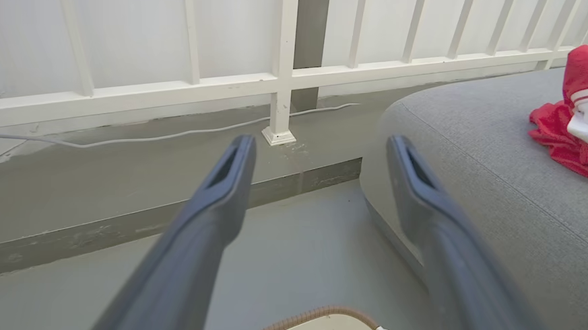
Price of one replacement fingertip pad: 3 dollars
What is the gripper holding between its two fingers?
The gripper isn't holding anything; its fingers are open and empty.
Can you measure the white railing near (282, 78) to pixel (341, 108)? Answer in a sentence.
It comes to 12.7 in.
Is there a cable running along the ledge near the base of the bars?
Yes, a thin pale cable runs along the ledge.
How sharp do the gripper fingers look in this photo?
Blurry and out of focus
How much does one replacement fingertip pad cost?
One replacement fingertip pad costs 3 dollars.
